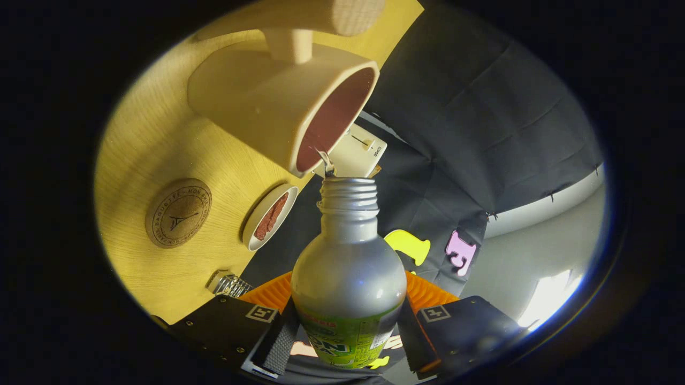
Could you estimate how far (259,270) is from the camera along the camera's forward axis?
540 mm

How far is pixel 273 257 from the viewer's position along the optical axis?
572 millimetres

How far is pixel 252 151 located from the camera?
173 mm

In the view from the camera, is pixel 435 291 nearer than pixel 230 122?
No

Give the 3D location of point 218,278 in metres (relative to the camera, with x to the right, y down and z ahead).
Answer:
(-0.236, 0.167, 0.224)

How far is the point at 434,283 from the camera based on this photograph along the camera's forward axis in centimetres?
79.7

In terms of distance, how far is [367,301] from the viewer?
6.9cm

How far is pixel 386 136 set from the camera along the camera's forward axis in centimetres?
90.6

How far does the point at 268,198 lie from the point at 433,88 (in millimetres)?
886

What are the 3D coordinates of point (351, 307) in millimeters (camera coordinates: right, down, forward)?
(2, 58, 67)

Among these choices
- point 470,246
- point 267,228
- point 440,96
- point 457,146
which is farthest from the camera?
point 470,246

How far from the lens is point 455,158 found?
87.1 cm

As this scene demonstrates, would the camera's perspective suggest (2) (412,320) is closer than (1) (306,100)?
No

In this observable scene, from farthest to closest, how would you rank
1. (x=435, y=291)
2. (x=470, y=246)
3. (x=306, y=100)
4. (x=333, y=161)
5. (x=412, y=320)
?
1. (x=470, y=246)
2. (x=333, y=161)
3. (x=435, y=291)
4. (x=412, y=320)
5. (x=306, y=100)

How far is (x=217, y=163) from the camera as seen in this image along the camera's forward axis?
128 millimetres

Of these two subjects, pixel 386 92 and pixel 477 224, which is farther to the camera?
pixel 477 224

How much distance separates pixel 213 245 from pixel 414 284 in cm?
25.7

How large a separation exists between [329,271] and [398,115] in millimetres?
956

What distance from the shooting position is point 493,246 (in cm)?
183.2

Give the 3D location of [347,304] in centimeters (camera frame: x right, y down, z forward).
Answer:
(0.0, 5.6, 6.8)

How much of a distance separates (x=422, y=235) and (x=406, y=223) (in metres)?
0.129

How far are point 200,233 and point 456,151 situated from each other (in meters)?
1.116

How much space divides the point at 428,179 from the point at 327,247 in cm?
97.7
